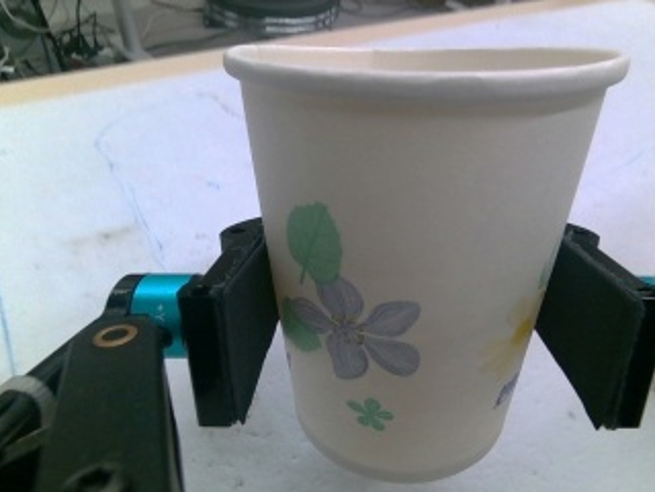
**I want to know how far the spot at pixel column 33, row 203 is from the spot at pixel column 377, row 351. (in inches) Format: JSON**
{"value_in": 7.2}

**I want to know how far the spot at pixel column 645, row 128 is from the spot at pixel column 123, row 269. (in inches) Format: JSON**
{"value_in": 12.6}

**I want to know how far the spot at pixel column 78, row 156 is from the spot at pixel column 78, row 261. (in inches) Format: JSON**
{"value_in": 2.9}

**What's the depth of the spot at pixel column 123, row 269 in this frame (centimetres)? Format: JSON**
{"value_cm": 17.5}

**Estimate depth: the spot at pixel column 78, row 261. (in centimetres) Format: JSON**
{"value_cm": 17.7}

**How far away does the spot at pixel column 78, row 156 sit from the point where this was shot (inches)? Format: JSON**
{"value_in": 8.8}

